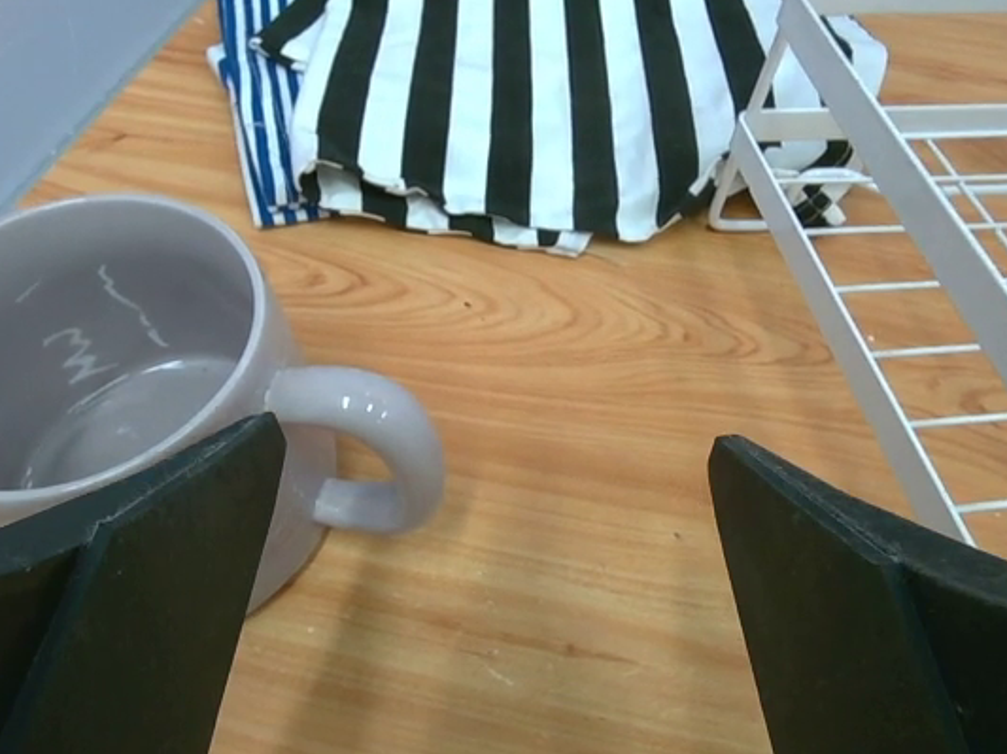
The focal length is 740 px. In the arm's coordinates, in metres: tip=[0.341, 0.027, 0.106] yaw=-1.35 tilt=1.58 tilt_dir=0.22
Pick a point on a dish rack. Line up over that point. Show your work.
Dish rack: pixel (943, 205)
Where the gripper would land: (483, 613)
Gap right in the picture ≈ 0.106 m
Gap up in the picture ≈ 0.061 m
Picture right, in the arm's axes = (cos(yaw), sin(yaw)) = (cos(-1.35), sin(-1.35)) = (0.219, -0.976)
Picture up, in the arm's axes = (-sin(yaw), cos(yaw)) = (0.976, 0.219)
Move = gap right * picture right + gap up * picture up = 0.106 * (0.219, -0.976) + 0.061 * (0.976, 0.219) = (0.083, -0.090) m
Goal = tip + move = (0.341, 0.027) + (0.083, -0.090) = (0.424, -0.063) m
Distance to move = sqrt(0.083^2 + (-0.090)^2) = 0.122 m
Lined up before moving (within 0.02 m)? 0.122 >= 0.02, so no
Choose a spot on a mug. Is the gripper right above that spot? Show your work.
Mug: pixel (91, 335)
Where the gripper would land: (483, 613)
Gap right in the picture ≈ -0.124 m
Gap up in the picture ≈ 0.065 m
Picture right, in the arm's axes = (cos(yaw), sin(yaw)) = (cos(-1.35), sin(-1.35)) = (0.219, -0.976)
Picture up, in the arm's axes = (-sin(yaw), cos(yaw)) = (0.976, 0.219)
Move = gap right * picture right + gap up * picture up = -0.124 * (0.219, -0.976) + 0.065 * (0.976, 0.219) = (0.036, 0.135) m
Goal = tip + move = (0.341, 0.027) + (0.036, 0.135) = (0.377, 0.162) m
Distance to move = sqrt(0.036^2 + 0.135^2) = 0.140 m
Lined up (within 0.02 m)? 0.140 >= 0.02, so no
